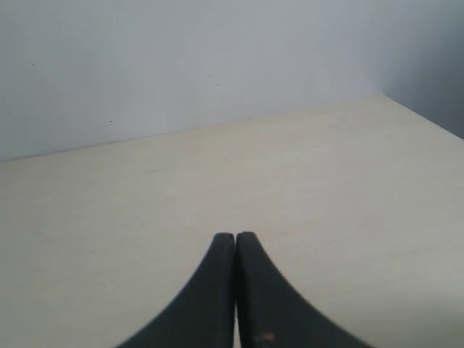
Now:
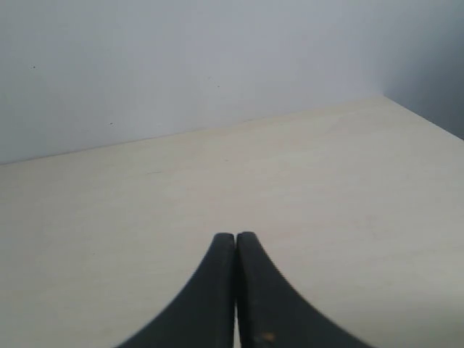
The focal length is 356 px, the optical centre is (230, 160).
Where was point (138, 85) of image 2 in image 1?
[137, 84]
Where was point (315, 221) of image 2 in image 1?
[314, 220]
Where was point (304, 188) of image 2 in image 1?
[303, 187]
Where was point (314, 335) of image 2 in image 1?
on the gripper
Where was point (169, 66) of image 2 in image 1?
[168, 64]
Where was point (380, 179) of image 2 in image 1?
[380, 178]
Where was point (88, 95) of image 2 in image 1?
[86, 93]
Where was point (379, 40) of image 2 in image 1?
[379, 39]
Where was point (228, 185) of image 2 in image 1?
[227, 183]
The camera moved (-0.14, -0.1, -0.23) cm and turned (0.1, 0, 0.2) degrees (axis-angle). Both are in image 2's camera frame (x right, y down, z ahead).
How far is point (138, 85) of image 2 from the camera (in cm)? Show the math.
Same point in image 1: (137, 84)
Lens distortion: small
With the camera's turn undone = (137, 84) rotated by (-0.1, 0, -0.2) degrees = (137, 85)
Parallax in x = 137 − 138 = -1 px, too small to triangulate
Depth by eye ≈ 64.6 cm
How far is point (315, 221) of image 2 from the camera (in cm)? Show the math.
Same point in image 1: (314, 220)
Lens distortion: small
With the camera's turn undone = (314, 220) rotated by (-0.1, 0, -0.2) degrees = (314, 220)
Parallax in x = 314 − 315 = -1 px, too small to triangulate
Depth by eye ≈ 42.0 cm
